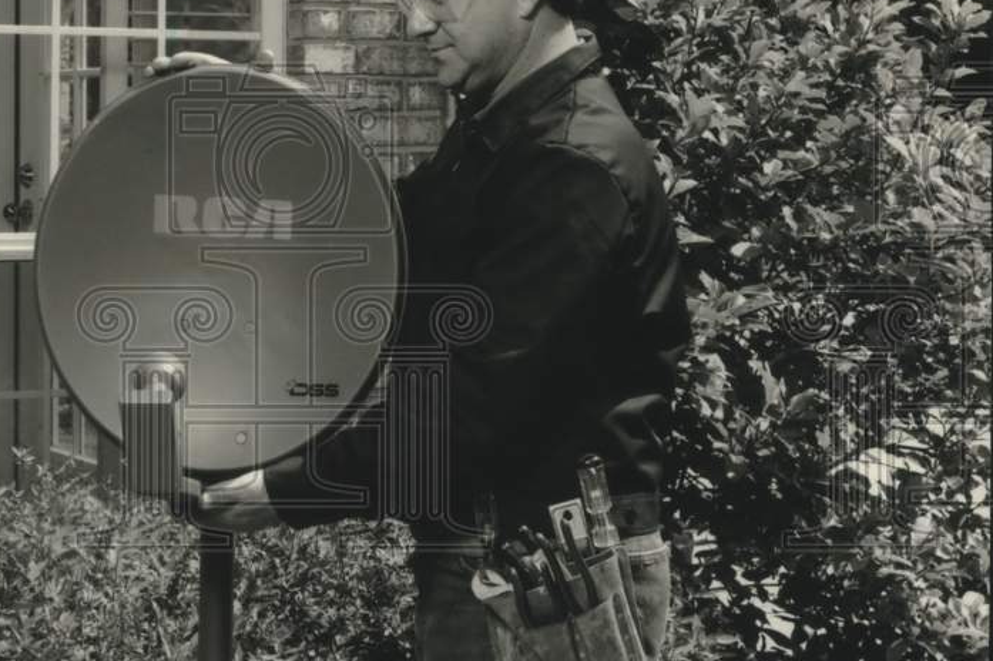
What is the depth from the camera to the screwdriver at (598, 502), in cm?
259.6
